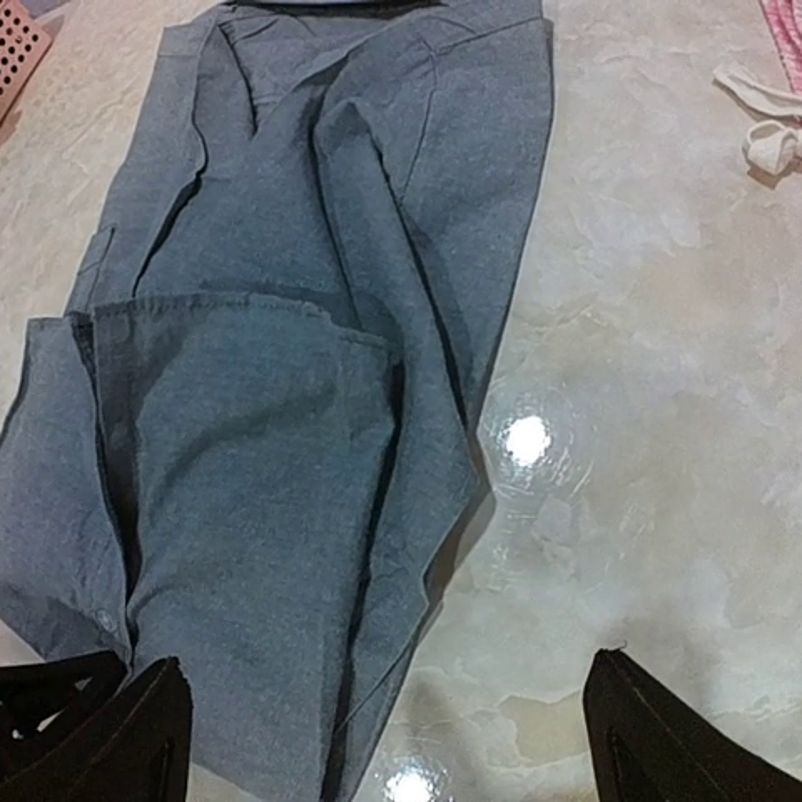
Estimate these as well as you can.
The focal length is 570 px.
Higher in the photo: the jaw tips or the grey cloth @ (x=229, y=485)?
the grey cloth @ (x=229, y=485)
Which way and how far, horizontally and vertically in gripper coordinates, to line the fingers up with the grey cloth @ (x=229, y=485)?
left 6.1cm, down 3.7cm
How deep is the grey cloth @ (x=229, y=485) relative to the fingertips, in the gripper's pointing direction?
12.4cm
